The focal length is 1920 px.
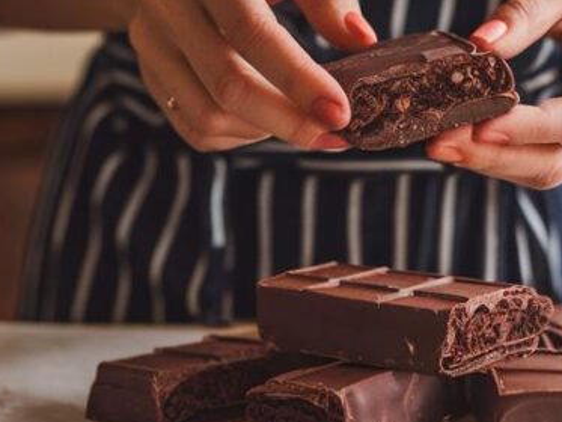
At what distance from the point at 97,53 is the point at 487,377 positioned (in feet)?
1.82

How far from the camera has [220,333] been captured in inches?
52.4

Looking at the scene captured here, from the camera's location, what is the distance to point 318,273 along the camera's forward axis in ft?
4.11

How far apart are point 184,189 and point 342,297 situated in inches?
14.3

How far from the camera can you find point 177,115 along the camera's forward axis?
49.1 inches

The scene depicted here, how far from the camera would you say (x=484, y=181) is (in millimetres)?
1499

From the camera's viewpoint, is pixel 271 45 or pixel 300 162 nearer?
pixel 271 45

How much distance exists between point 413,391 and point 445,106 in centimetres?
18

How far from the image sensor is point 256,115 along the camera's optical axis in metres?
1.17

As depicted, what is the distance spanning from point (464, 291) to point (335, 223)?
330 mm

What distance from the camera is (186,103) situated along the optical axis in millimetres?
1222

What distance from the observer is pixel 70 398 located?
128 centimetres

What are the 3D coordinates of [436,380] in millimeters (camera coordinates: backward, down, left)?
(-1183, 105, -96)

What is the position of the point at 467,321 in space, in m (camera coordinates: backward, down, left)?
(-1.17, 0.07, -0.11)

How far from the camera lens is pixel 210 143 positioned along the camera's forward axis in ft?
4.06

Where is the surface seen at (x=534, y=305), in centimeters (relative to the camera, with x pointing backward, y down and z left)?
(-122, 6, -16)

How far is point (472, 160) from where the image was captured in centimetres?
122

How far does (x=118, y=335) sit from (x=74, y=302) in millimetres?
164

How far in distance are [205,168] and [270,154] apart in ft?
0.18
